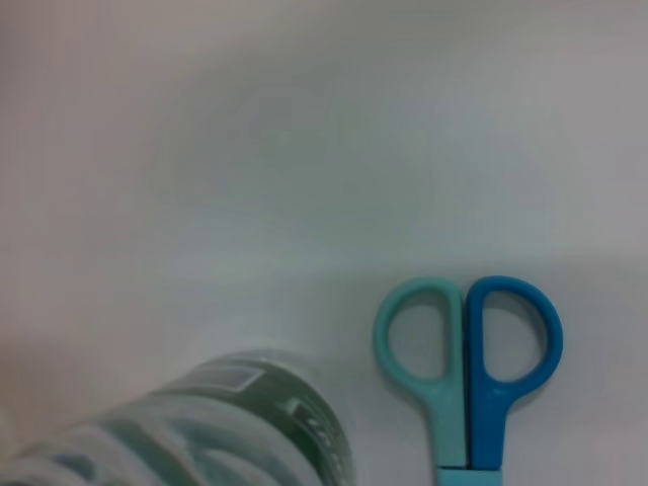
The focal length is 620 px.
What's the z-distance of point (415,281) from the camera in cm? -> 18.6 cm
What depth would a depth sensor at the camera report for point (245,218) in cm? -> 19.5 cm
Tell me how far into the scene point (433,160) sits, measured from the camera. I need it in cm. -> 19.0 cm
How far does the camera sit from point (630,230) in cm? -> 18.3 cm
Point (534,345) — depth in cm? -> 18.4 cm
Is the camera more than 8 cm away from point (386,294)? -> Yes
So how far is point (279,149) from point (415,281) in cm? -> 5.9 cm
